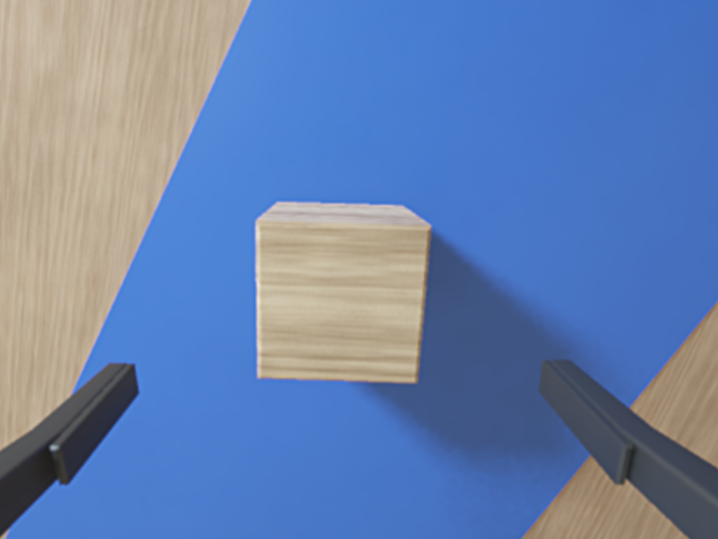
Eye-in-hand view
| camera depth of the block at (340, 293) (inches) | 5 |
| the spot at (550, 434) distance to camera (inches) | 8 |
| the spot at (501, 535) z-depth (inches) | 9 |
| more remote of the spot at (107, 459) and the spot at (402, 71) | spot at (107, 459) |
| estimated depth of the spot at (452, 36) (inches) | 6 |
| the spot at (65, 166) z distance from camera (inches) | 6 |
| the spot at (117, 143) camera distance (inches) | 6 |
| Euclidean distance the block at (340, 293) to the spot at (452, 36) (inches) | 5 |
